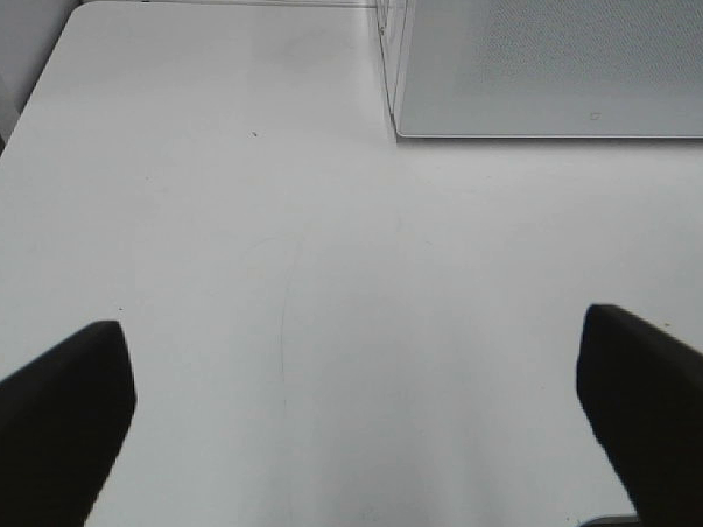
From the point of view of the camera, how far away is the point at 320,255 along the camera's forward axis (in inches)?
18.05

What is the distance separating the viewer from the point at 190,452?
363 millimetres

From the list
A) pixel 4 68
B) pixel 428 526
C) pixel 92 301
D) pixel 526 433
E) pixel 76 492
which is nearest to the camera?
pixel 76 492

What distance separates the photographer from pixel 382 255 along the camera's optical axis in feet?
1.512

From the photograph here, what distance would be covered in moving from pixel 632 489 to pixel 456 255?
1.188ft

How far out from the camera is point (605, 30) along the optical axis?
458 mm

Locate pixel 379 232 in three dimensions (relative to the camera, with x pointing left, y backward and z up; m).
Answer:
(-0.023, -0.476, 0.026)

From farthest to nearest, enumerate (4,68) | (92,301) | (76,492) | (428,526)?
(4,68), (92,301), (428,526), (76,492)

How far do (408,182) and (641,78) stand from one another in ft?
0.720

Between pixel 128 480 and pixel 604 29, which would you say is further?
pixel 604 29

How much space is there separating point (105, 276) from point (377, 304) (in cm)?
20.6

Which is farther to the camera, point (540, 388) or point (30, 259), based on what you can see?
point (30, 259)

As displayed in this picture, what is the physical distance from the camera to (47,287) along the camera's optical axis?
431 millimetres

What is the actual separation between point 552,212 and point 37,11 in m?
0.542

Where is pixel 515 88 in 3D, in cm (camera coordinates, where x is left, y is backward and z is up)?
(-14.4, -49.9, 15.4)

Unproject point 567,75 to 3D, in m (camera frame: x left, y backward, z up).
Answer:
(-0.185, -0.490, 0.162)

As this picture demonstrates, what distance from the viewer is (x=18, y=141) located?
0.523 metres

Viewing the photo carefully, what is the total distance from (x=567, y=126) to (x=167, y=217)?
37.0 centimetres

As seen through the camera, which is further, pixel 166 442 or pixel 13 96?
pixel 13 96

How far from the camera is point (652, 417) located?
98mm

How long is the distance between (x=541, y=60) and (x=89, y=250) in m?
0.398

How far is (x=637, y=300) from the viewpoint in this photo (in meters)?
0.445

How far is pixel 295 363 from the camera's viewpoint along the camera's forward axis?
0.401m
